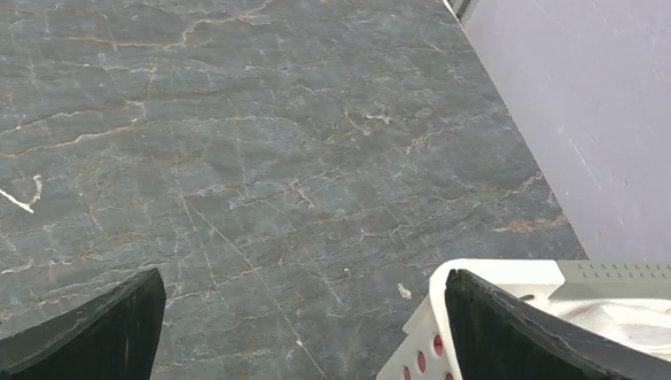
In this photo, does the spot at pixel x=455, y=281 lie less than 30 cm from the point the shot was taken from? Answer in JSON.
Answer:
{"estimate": true}
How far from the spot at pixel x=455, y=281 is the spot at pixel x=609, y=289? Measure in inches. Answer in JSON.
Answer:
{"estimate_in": 4.4}
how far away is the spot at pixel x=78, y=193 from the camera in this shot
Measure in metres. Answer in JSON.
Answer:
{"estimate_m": 0.256}
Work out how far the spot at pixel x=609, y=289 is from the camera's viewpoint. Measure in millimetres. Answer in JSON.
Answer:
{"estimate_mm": 215}
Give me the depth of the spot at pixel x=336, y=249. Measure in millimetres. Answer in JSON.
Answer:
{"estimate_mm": 282}
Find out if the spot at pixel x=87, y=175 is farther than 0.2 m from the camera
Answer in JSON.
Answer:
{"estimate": true}
